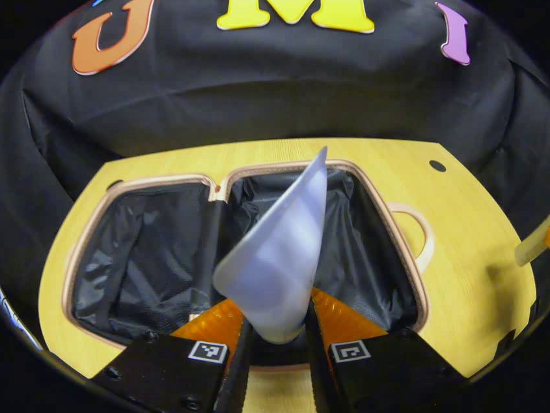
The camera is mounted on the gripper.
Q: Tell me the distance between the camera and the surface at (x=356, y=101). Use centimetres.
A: Approximately 39.9 centimeters.
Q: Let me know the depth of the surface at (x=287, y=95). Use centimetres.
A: Maybe 38.7 centimeters.
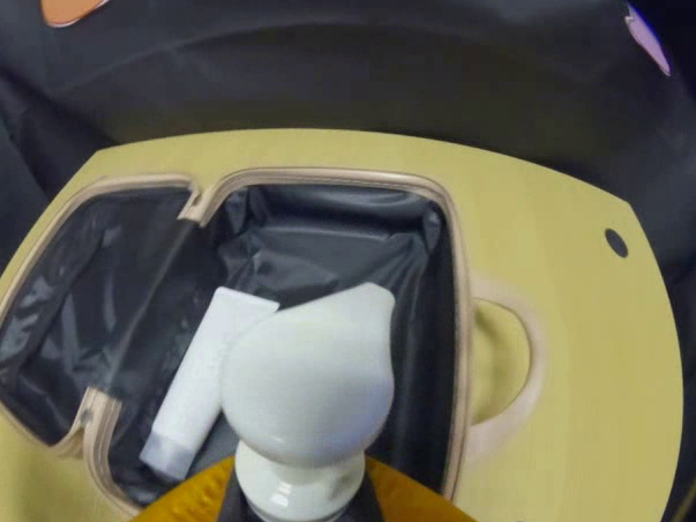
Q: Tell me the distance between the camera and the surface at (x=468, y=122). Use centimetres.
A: Approximately 57.1 centimeters.
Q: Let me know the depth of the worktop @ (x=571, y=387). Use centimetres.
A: Maybe 29.1 centimeters.
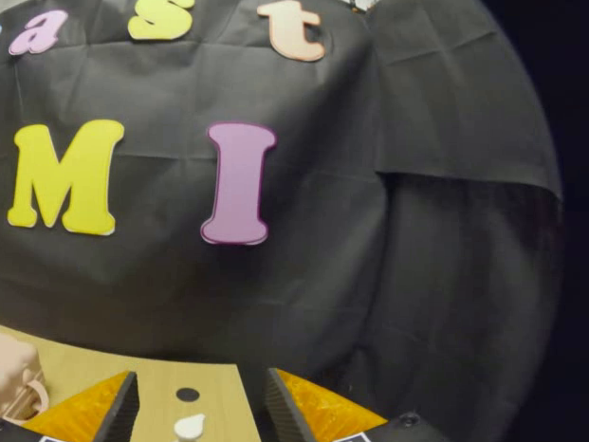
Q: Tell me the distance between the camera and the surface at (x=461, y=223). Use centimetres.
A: Approximately 70.1 centimeters.
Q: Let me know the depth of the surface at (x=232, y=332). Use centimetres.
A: Maybe 74.5 centimeters.
